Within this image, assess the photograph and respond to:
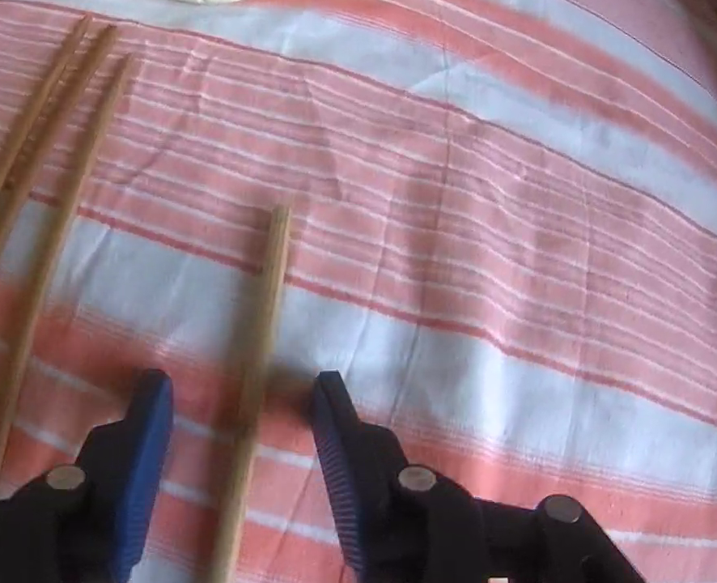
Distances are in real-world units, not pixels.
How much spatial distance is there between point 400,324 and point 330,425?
4.6cm

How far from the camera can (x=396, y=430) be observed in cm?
12.7

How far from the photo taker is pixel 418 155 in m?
0.16

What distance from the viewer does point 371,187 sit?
0.491 feet

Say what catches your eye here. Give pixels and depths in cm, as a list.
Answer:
- lone chopstick [248,421]: 12.0 cm
- striped tabletop [531,177]: 16.5 cm

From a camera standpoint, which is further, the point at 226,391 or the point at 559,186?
the point at 559,186

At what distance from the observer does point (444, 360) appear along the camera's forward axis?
0.445ft

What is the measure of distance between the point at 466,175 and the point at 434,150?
0.044 ft

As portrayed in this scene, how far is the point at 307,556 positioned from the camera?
0.11 metres

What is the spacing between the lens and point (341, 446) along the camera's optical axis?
8.8 centimetres

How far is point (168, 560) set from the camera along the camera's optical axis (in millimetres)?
104

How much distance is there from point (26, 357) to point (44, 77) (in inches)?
4.06

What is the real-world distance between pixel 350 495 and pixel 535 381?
8.2cm

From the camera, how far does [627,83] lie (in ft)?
0.66

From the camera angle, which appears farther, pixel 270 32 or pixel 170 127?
pixel 270 32

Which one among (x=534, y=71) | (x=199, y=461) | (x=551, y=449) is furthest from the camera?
(x=534, y=71)

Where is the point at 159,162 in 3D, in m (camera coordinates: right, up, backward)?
(-0.059, 0.039, -0.137)

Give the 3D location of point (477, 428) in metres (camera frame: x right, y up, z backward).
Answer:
(0.034, -0.037, -0.130)
